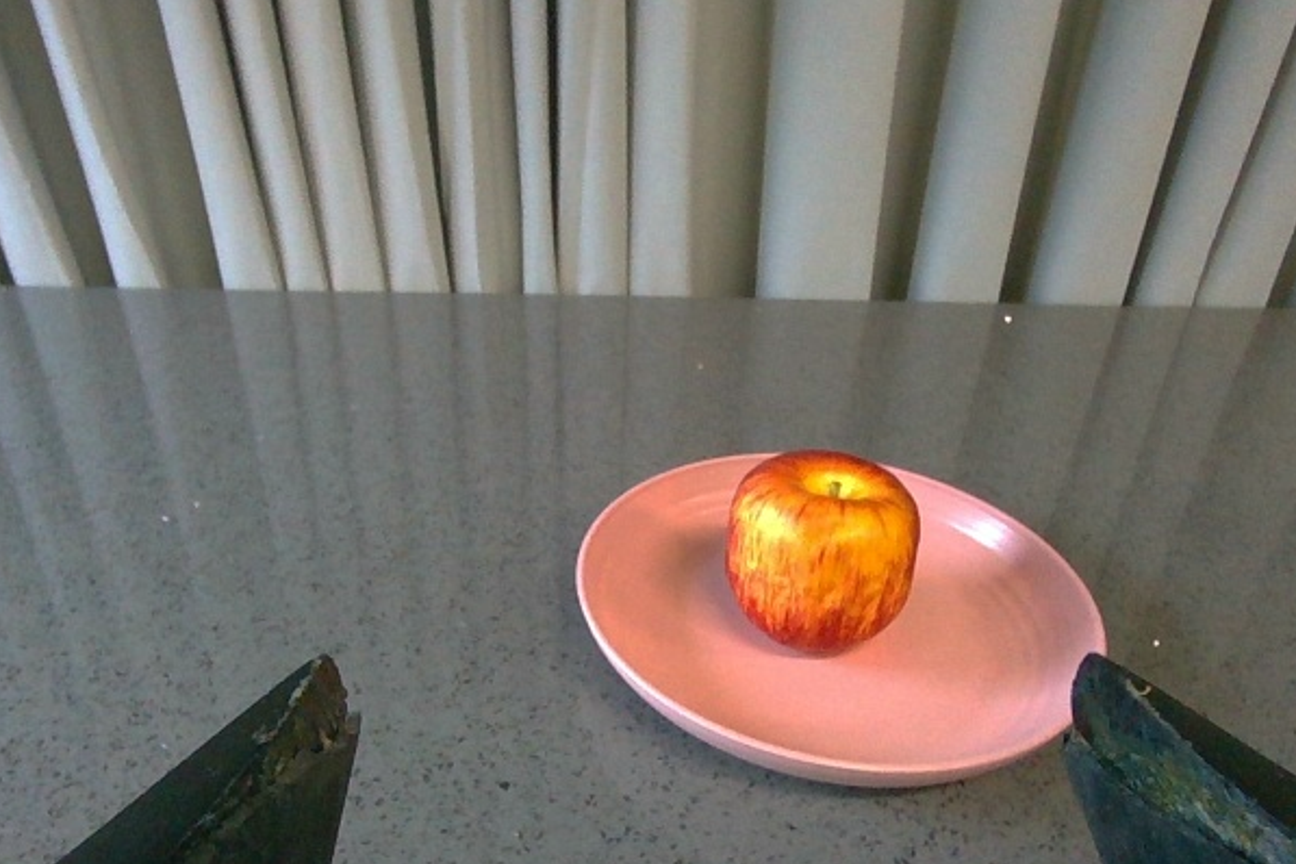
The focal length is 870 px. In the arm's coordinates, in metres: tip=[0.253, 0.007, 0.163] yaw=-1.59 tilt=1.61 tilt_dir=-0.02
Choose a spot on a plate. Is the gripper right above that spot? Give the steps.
Plate: at (956, 691)
Going straight down, the gripper lands: below the picture
Offset right in the picture ~ 0.120 m
Offset up in the picture ~ 0.162 m
Picture right, in the arm's axes = (cos(yaw), sin(yaw)) = (cos(-1.59), sin(-1.59)) = (-0.019, -1.000)
Picture up, in the arm's axes = (-sin(yaw), cos(yaw)) = (1.000, -0.019)
Move = offset right * picture right + offset up * picture up = 0.120 * (-0.019, -1.000) + 0.162 * (1.000, -0.019) = (0.160, -0.123) m
Goal = tip + move = (0.253, 0.007) + (0.160, -0.123) = (0.413, -0.116) m
Length of the move = sqrt(0.160**2 + (-0.123)**2) = 0.202 m
Lined up (within 0.02 m)? 0.202 >= 0.02, so no
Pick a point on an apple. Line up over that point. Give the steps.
Apple: at (821, 522)
Going straight down, the gripper lands: below the picture
Offset right in the picture ~ 0.065 m
Offset up in the picture ~ 0.175 m
Picture right, in the arm's axes = (cos(yaw), sin(yaw)) = (cos(-1.59), sin(-1.59)) = (-0.019, -1.000)
Picture up, in the arm's axes = (-sin(yaw), cos(yaw)) = (1.000, -0.019)
Move = offset right * picture right + offset up * picture up = 0.065 * (-0.019, -1.000) + 0.175 * (1.000, -0.019) = (0.174, -0.068) m
Goal = tip + move = (0.253, 0.007) + (0.174, -0.068) = (0.427, -0.061) m
Length of the move = sqrt(0.174**2 + (-0.068)**2) = 0.187 m
Lined up to begin with (within 0.02 m)? 0.187 >= 0.02, so no
